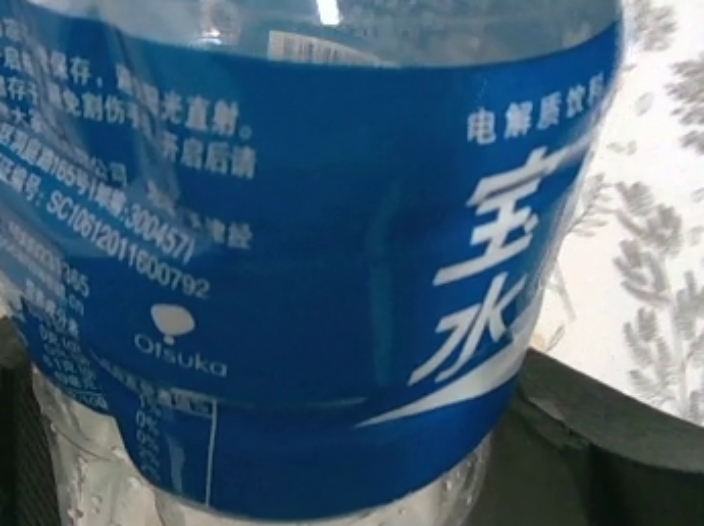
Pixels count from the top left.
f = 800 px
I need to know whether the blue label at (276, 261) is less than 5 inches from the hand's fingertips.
yes
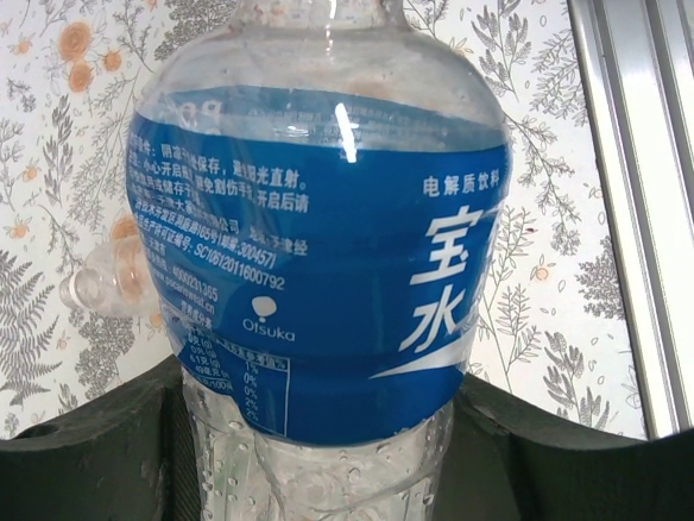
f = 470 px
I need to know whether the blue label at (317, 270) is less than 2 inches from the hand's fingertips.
no
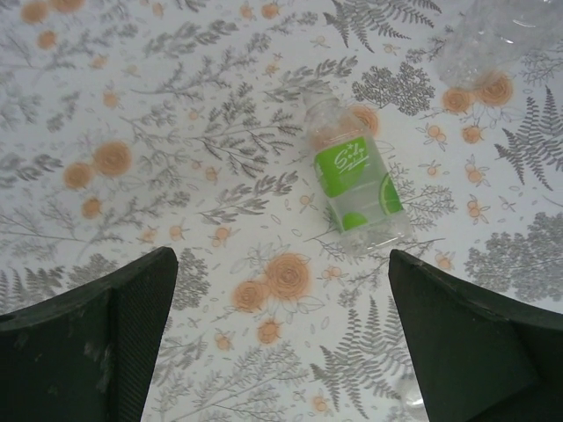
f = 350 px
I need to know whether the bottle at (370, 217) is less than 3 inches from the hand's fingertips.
no
